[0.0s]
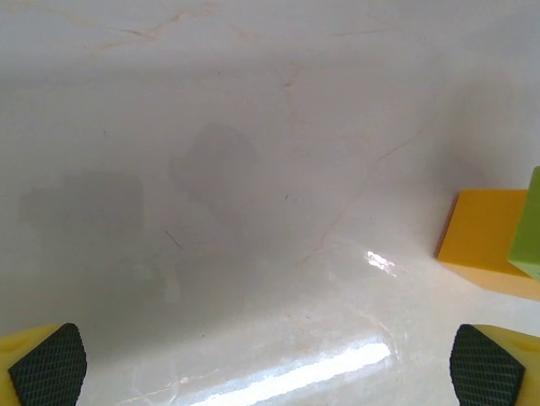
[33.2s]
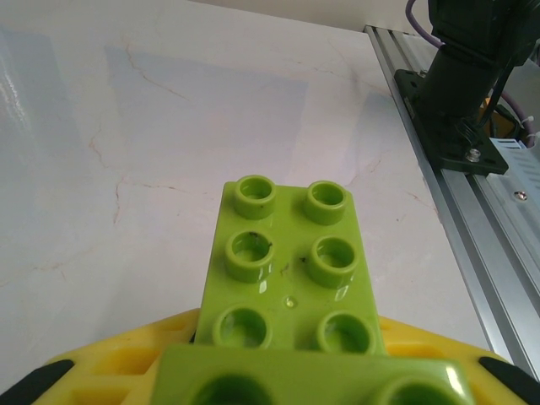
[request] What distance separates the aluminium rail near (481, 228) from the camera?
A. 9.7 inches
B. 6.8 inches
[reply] A
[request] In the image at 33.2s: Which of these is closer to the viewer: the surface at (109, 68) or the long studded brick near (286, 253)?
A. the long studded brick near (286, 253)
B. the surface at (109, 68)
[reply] A
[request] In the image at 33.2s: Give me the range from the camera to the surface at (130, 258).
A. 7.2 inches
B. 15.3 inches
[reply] A
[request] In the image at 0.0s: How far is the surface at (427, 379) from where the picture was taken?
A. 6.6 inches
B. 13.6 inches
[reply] A
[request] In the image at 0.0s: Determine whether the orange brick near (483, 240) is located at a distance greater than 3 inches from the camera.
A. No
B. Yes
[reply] B
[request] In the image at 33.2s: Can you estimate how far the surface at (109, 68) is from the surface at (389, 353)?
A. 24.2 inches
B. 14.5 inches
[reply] B
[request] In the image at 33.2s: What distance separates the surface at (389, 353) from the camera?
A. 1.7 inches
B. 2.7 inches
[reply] B
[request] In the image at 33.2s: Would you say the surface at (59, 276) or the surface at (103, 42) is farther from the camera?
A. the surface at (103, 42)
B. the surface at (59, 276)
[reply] A
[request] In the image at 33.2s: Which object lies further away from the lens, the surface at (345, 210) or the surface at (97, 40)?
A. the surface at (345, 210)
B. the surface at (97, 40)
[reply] B
